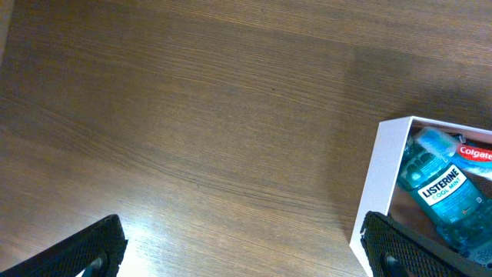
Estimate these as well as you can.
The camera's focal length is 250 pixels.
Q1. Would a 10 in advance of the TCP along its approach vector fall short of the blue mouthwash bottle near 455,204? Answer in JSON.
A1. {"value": false}

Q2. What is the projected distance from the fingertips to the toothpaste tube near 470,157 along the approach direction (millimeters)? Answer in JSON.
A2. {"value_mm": 190}

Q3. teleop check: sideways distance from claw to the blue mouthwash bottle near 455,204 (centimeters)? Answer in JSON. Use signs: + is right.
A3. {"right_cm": 26.6}

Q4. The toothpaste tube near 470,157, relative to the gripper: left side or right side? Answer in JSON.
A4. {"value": "right"}

